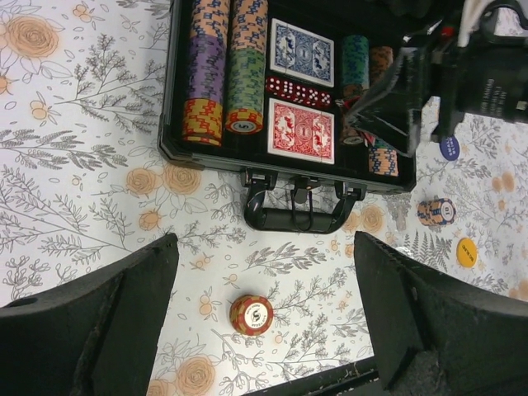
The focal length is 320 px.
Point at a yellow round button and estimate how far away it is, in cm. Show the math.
Position in the image: (466, 249)
Edge pixels: (467, 238), (467, 266)
Apparent size = 266 - 238 = 28 px
Real size ≈ 4.6 cm
Depth = focal length · real size / apparent size = 320 · 4.6 / 28 = 52.6 cm
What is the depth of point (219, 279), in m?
0.342
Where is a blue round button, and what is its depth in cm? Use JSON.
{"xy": [450, 148], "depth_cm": 53.9}
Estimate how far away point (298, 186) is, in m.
0.362
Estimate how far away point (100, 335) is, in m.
0.080
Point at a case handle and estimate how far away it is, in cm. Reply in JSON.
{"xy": [262, 219], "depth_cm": 35.1}
